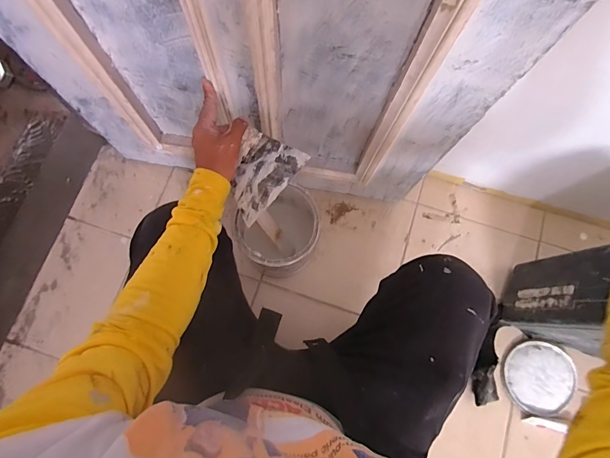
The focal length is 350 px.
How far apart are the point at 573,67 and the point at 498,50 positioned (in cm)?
17.7

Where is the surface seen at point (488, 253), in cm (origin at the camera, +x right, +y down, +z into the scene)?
(45.2, 6.0, 87.9)

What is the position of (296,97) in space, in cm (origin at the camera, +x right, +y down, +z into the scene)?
(-1.4, -20.9, 55.5)

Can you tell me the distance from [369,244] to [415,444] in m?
0.47

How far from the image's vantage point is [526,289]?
2.493ft

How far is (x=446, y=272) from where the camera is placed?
1.611 ft

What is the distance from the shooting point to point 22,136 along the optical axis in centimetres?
113.7

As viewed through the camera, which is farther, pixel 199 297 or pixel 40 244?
pixel 40 244

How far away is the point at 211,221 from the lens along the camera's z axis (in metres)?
0.47

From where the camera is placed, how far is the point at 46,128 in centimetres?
117.2

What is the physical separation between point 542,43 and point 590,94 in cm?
21.7

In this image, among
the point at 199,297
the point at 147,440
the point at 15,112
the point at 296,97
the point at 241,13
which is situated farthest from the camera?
the point at 15,112

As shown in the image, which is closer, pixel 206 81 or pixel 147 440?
pixel 147 440

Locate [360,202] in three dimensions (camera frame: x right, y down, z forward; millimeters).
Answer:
(142, -67, 900)

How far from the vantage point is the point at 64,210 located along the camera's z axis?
0.91 m

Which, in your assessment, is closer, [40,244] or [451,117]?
[451,117]

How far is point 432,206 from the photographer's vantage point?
2.966ft

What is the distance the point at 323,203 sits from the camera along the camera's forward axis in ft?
2.93

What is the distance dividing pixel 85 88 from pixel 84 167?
1.199ft

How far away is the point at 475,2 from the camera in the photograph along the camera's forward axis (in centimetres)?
32.1

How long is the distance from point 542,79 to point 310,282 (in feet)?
1.93

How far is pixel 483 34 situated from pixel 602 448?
0.37 m

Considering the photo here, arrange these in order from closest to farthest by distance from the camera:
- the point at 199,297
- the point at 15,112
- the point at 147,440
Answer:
the point at 147,440 → the point at 199,297 → the point at 15,112
